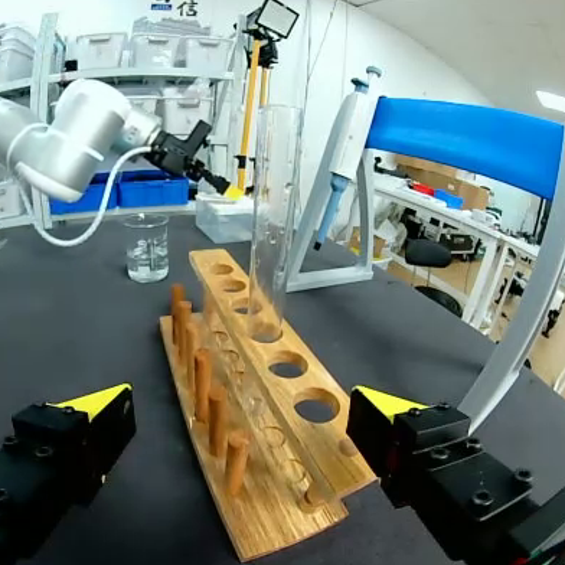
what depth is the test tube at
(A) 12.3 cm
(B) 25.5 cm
A
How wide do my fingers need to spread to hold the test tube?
2.0 cm.
